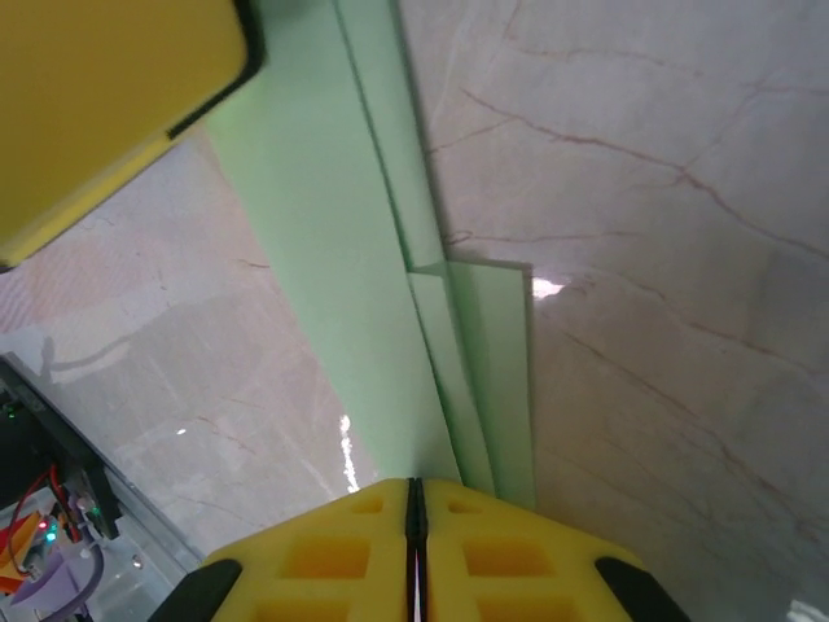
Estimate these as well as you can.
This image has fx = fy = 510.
The scene depth at the paper at pixel 292,139 is 3 inches.
